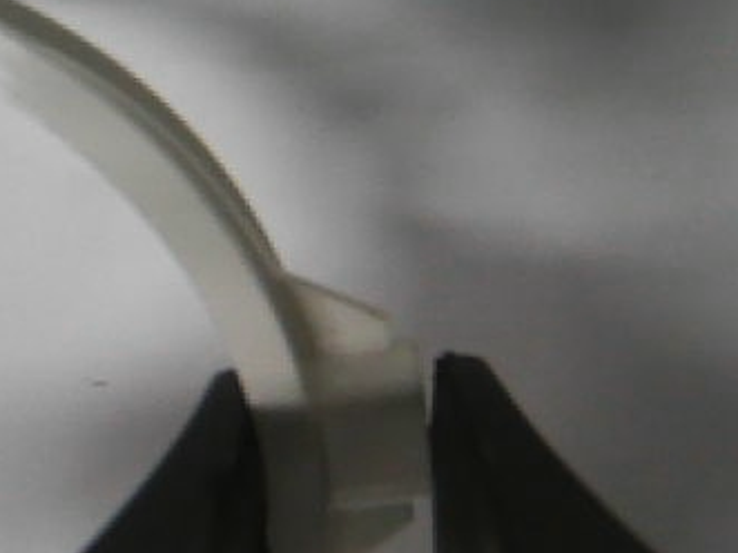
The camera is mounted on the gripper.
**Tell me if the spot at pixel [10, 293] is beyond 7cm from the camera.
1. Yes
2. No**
1. Yes

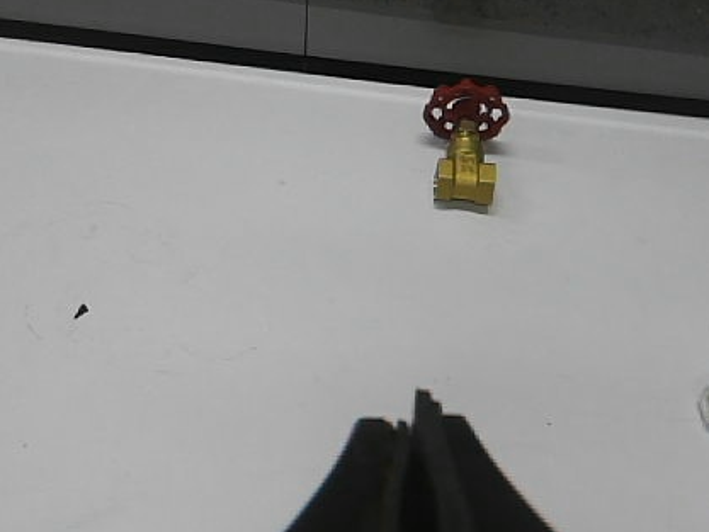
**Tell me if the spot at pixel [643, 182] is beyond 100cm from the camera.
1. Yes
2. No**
2. No

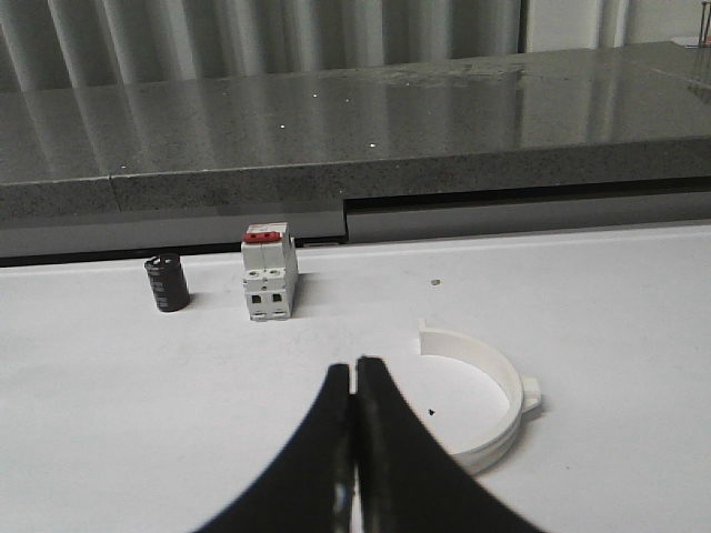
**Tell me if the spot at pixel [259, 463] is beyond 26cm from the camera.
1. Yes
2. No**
1. Yes

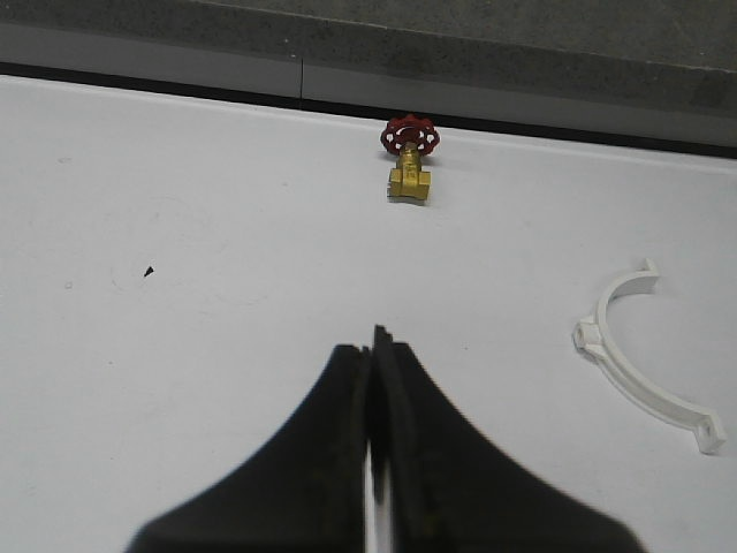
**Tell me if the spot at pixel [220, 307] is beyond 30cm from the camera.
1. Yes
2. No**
1. Yes

